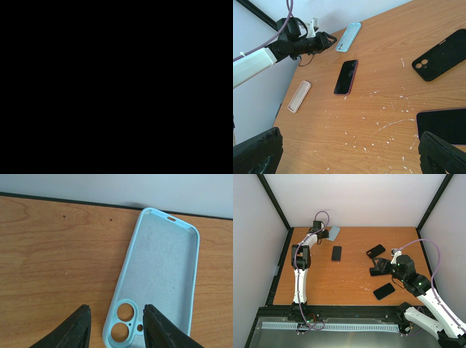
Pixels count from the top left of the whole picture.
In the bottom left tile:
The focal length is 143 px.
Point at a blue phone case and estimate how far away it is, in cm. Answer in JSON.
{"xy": [161, 275], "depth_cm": 14.7}
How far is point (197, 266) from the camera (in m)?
0.168
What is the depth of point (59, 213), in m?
0.150
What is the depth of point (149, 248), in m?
0.153
